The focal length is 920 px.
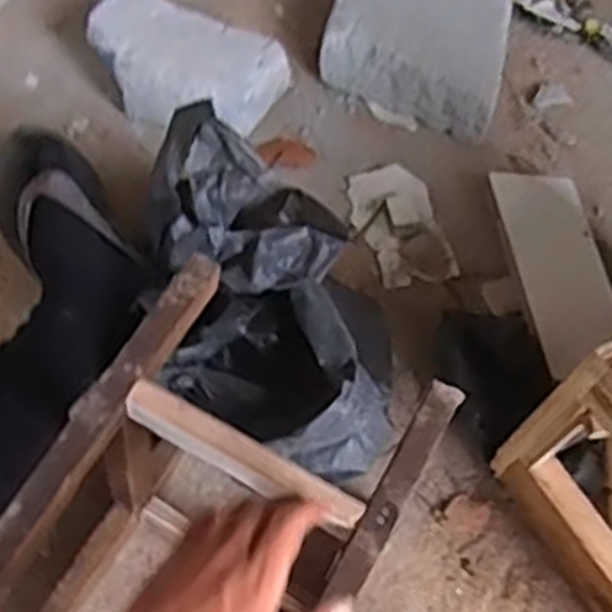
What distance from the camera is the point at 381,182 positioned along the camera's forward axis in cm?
103.9

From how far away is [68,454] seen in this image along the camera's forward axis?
0.558 metres

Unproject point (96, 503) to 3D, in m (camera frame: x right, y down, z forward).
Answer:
(-0.182, 0.171, 0.776)

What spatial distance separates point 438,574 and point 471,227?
0.381 metres

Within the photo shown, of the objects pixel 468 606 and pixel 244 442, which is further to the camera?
pixel 468 606

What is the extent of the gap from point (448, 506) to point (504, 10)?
591 millimetres

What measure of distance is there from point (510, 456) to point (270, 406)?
0.703 ft

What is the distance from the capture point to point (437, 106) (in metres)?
1.088

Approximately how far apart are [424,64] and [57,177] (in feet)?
1.448

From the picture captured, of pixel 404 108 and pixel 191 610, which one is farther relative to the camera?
pixel 404 108

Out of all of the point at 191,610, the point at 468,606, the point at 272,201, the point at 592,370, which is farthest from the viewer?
the point at 272,201

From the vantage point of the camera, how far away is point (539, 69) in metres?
1.169

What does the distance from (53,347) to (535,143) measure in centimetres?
62.6

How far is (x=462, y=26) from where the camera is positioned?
3.602 ft

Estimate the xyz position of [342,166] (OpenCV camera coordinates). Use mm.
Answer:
(40, -150, 1074)

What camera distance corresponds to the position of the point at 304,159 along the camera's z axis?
1.070 meters

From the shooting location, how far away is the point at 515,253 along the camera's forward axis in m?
0.993

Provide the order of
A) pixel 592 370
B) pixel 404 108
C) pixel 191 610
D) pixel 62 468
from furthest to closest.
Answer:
pixel 404 108 → pixel 592 370 → pixel 62 468 → pixel 191 610

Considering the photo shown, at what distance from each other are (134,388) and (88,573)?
233 mm

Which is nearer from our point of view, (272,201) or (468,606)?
(468,606)

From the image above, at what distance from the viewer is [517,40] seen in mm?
1200

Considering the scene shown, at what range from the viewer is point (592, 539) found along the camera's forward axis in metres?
0.769

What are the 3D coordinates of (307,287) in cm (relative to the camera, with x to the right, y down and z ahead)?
(0.0, -1.3, 84.0)
